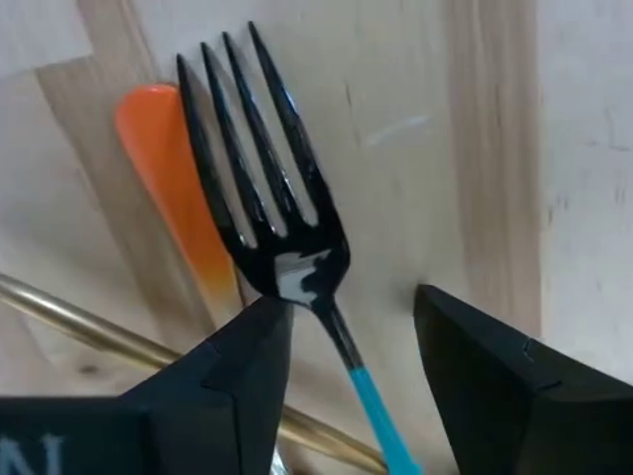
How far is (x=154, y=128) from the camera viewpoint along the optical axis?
0.09 meters

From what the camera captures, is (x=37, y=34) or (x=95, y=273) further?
(x=95, y=273)

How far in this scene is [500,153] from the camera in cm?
9.4

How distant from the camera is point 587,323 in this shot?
113mm

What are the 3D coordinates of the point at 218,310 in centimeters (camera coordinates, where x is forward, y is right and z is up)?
(10.7, -2.4, -1.8)

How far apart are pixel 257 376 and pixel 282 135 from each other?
0.05m

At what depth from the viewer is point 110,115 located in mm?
90

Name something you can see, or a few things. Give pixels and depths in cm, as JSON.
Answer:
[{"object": "gold fork", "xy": [48, 310], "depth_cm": 10.6}, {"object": "coral handle", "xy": [178, 185], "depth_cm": 9.2}, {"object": "teal-handled fork", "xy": [325, 253], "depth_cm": 9.4}]

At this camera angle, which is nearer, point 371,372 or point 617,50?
point 617,50

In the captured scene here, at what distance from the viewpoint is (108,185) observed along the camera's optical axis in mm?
95

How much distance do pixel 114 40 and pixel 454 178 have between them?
0.250 feet

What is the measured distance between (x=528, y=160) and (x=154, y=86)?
0.08m

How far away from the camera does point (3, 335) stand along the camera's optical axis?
0.11 meters

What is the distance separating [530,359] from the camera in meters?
0.07

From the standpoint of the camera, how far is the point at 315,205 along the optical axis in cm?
9.2

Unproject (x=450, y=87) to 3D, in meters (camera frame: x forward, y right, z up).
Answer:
(0.088, 0.028, 0.031)
